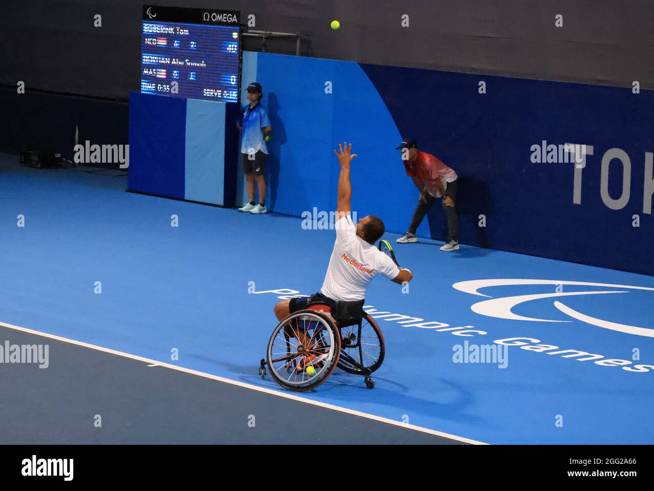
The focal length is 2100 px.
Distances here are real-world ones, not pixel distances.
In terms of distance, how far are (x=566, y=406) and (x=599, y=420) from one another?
631mm

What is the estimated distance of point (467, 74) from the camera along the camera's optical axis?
29139 mm

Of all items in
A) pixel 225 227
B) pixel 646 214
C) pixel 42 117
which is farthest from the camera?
pixel 42 117

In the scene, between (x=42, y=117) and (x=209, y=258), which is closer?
(x=209, y=258)

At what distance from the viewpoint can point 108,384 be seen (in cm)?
1677

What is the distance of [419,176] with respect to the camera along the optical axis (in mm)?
28796

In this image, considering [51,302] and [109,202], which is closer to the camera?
[51,302]

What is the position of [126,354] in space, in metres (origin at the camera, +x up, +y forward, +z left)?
(-0.96, 18.58, 1.77)

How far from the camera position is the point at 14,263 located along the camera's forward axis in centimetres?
2543

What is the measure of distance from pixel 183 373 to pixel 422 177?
1163 centimetres

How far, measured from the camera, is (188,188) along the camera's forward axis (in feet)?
114

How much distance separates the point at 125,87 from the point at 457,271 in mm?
17154

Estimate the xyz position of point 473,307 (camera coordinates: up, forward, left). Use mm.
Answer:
(-673, 22795, -1588)

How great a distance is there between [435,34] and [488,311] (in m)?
11.9

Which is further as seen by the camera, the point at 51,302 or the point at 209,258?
the point at 209,258

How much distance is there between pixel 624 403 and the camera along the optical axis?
1678 centimetres

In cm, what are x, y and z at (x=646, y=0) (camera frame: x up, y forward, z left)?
(338, 2896, -441)

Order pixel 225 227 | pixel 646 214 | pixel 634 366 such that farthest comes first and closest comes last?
pixel 225 227 → pixel 646 214 → pixel 634 366

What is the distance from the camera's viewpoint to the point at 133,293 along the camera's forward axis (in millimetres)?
23033

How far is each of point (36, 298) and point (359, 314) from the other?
6.25 meters

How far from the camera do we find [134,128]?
117 ft

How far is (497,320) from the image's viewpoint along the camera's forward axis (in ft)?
71.3

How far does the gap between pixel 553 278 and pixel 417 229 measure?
198 inches
